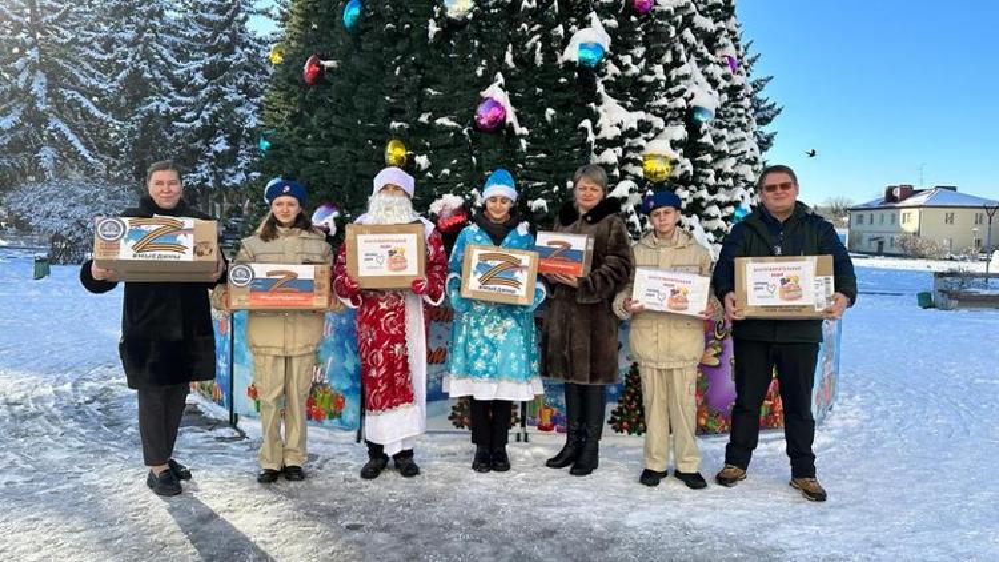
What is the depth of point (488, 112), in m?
5.91
